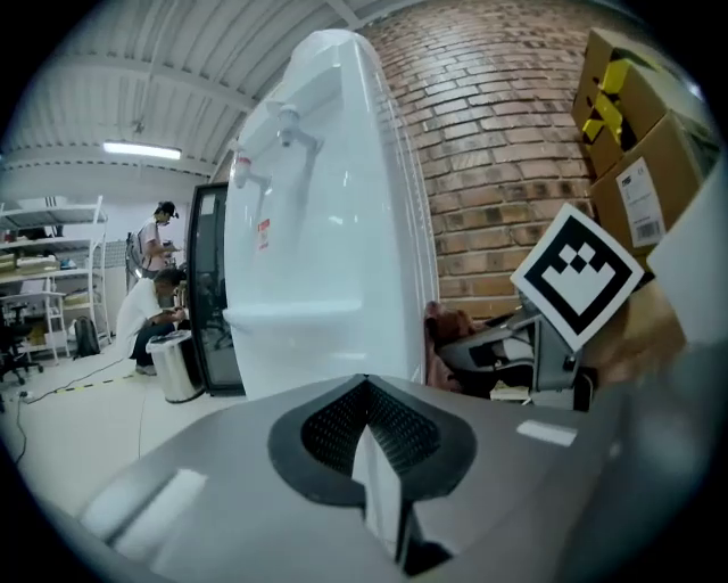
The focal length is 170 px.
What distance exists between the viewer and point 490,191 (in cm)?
36.2

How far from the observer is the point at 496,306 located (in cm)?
38.5

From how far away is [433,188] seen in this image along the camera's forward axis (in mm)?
444

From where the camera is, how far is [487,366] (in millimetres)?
123

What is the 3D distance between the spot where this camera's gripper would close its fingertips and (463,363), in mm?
94

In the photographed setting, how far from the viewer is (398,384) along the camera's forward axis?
9.5 cm

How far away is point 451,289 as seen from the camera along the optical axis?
449mm

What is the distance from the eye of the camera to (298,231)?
0.604 feet

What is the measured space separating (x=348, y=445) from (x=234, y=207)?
35.6 cm

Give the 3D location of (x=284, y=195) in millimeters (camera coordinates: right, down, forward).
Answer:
(-102, -125, 197)

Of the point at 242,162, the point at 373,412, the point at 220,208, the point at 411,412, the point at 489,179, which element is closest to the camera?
the point at 411,412

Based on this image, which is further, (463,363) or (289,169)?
(289,169)

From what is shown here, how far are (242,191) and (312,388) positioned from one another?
329mm

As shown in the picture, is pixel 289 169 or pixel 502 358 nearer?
pixel 502 358

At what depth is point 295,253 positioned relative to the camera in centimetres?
18.8

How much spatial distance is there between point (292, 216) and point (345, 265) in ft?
0.330

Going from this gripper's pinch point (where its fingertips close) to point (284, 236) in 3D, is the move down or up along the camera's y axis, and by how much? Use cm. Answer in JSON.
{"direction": "up", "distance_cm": 12.1}

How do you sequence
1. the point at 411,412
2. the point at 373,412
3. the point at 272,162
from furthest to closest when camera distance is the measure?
the point at 272,162, the point at 373,412, the point at 411,412

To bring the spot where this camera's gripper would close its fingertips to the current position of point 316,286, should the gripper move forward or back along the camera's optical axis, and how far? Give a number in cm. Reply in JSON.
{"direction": "forward", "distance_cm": 6.3}

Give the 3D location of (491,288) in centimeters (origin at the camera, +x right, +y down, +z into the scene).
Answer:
(33.7, -0.6, 39.0)

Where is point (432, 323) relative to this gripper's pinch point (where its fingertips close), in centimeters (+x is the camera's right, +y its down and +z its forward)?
(6.4, -1.9, 6.0)

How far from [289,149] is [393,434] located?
0.325 m

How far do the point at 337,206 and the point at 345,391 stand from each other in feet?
0.496

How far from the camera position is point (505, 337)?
107mm

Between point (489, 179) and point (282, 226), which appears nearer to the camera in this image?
point (282, 226)

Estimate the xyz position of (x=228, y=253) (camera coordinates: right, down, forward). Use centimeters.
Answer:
(-23.1, -6.5, 24.7)

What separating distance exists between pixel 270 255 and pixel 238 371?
0.757m
